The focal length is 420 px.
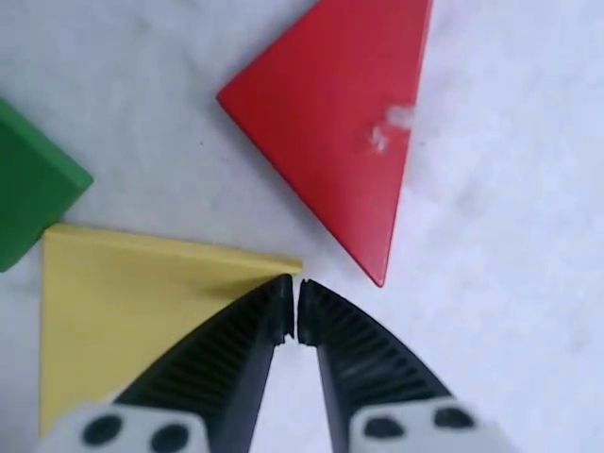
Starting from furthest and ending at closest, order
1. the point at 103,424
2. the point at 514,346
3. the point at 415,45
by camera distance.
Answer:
the point at 514,346
the point at 415,45
the point at 103,424

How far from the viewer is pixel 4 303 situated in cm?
12.0

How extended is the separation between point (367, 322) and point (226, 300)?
0.040 m

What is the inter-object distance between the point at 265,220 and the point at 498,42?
0.243 feet

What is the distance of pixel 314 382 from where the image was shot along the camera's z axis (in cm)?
13.3

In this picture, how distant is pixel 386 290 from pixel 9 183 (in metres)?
0.101

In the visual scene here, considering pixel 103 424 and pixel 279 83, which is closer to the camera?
pixel 103 424

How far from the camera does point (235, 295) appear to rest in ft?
0.388

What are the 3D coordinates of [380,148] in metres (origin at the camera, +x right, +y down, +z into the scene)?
(0.017, -0.019, 0.103)

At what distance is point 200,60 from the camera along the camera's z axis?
0.340 feet

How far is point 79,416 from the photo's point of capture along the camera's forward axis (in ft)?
0.242

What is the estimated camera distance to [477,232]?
0.120 m

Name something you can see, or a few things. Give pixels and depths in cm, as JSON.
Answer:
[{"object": "yellow triangle", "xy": [123, 293], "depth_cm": 11.6}]

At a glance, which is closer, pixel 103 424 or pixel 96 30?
pixel 103 424

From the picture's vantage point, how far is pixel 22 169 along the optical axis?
0.332 ft

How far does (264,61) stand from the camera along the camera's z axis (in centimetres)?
9.7

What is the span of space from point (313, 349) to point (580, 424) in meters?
0.096

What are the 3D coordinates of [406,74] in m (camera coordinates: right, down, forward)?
(0.022, -0.035, 0.099)
